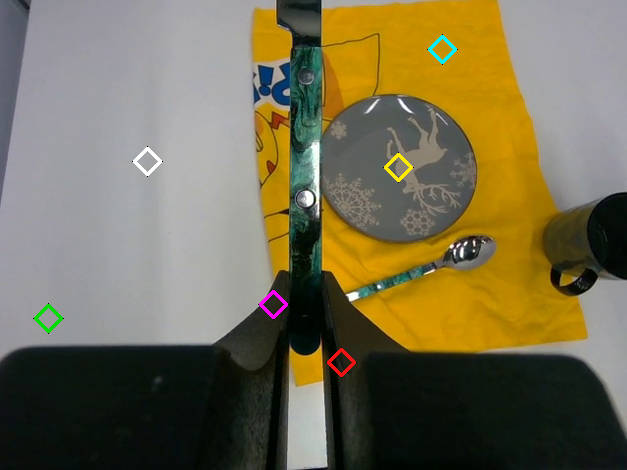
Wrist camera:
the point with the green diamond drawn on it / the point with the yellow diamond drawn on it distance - 489 mm
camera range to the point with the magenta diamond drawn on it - 111 mm
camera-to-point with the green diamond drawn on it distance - 474 mm
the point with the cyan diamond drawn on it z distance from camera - 572 mm
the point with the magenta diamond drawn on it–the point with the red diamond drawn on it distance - 45 mm
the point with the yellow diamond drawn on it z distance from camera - 520 mm
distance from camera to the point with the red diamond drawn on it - 70 mm
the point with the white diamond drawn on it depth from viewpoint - 527 mm
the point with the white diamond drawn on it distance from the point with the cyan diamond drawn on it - 459 mm
